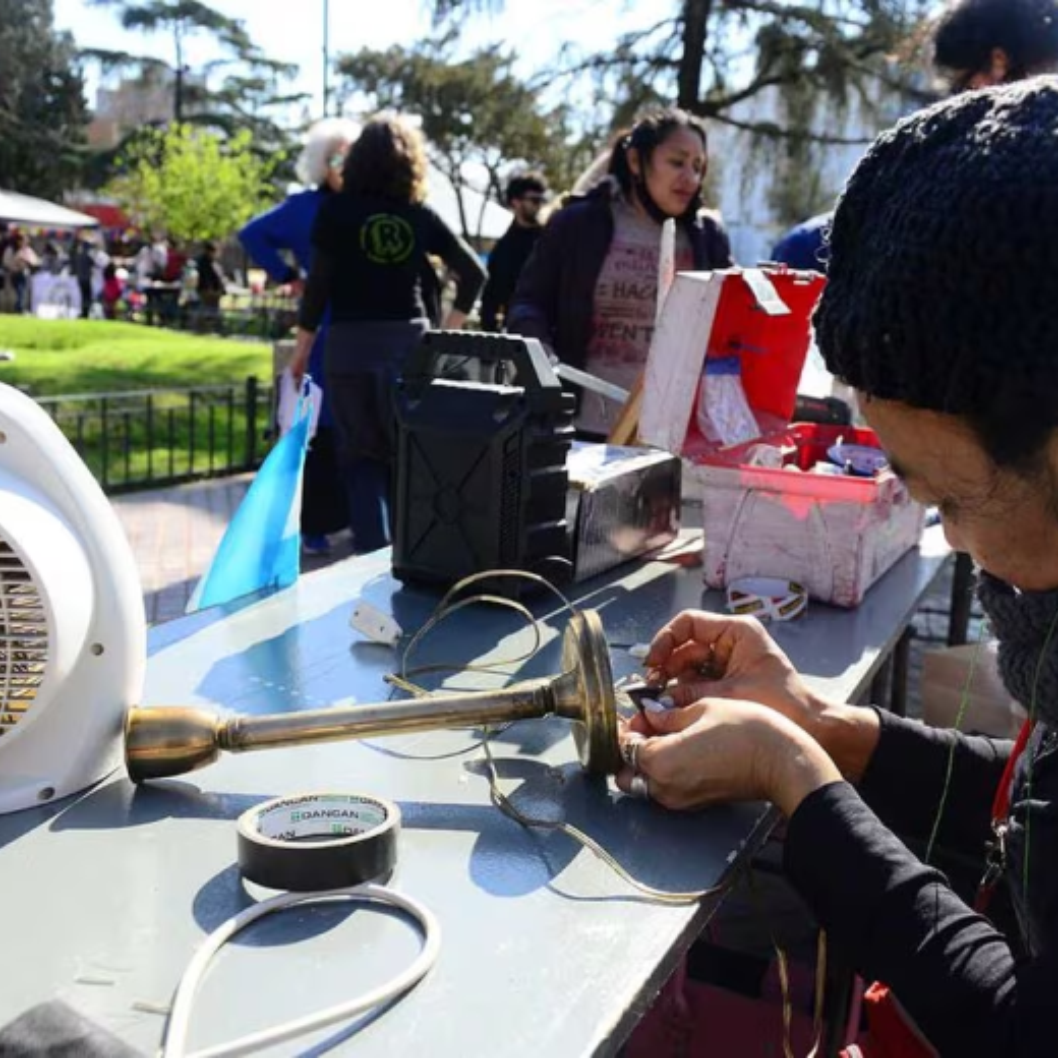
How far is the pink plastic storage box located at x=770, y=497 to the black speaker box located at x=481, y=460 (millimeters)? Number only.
372
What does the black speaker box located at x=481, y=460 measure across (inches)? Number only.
7.9
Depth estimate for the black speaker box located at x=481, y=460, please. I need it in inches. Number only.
79.2
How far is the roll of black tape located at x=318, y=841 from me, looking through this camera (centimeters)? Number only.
133.4
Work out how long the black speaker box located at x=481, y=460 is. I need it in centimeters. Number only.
30.1
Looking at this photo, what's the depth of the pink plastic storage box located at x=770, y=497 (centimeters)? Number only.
212.6
